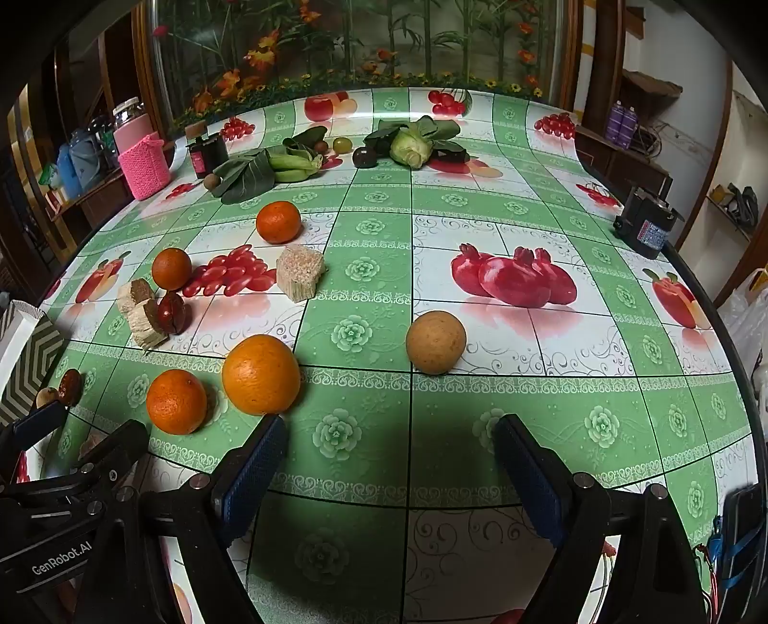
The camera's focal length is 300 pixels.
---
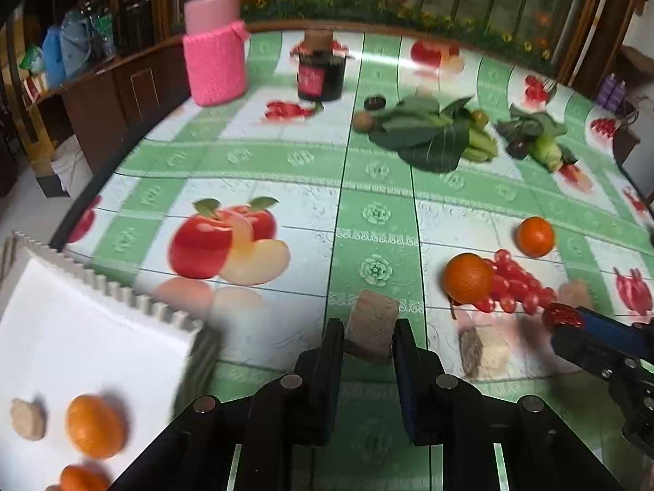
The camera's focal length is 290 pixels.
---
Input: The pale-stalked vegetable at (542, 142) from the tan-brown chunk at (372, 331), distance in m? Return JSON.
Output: {"value_m": 0.335}
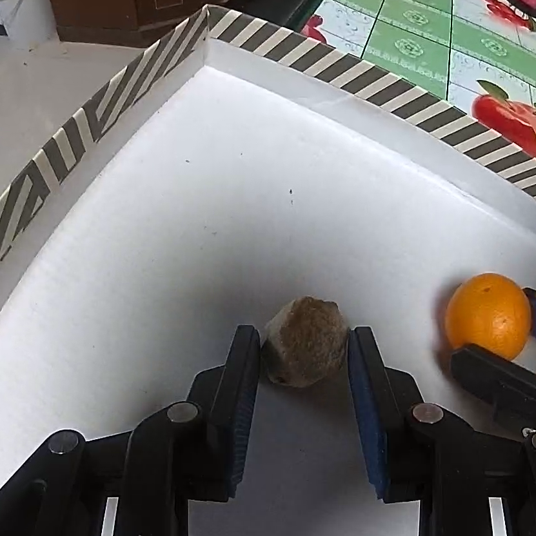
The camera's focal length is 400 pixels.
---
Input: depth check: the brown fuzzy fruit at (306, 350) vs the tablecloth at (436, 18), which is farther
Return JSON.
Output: {"value": "tablecloth"}
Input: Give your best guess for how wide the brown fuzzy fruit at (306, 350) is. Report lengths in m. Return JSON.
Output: {"value_m": 0.025}
